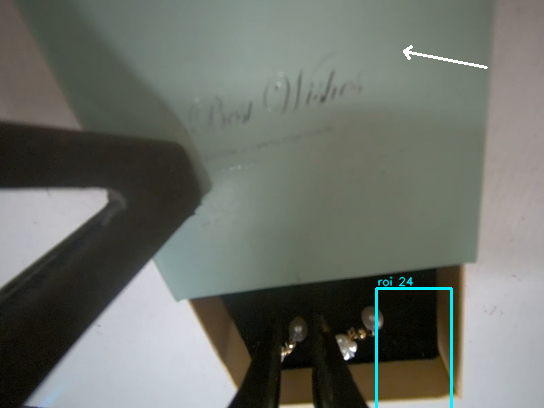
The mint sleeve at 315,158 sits 0.056 m from the camera.
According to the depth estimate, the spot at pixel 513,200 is 0.083 m from the camera.
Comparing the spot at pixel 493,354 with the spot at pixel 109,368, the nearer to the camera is the spot at pixel 493,354.
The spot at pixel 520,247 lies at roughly 0.089 m from the camera.
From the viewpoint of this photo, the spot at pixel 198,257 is 0.070 m away.
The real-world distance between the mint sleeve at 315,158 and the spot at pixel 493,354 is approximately 0.147 m.
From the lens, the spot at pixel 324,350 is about 0.075 m away.
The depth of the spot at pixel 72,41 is 0.055 m.
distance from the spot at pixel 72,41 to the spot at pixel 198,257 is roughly 0.056 m
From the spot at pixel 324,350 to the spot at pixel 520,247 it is 0.094 m.
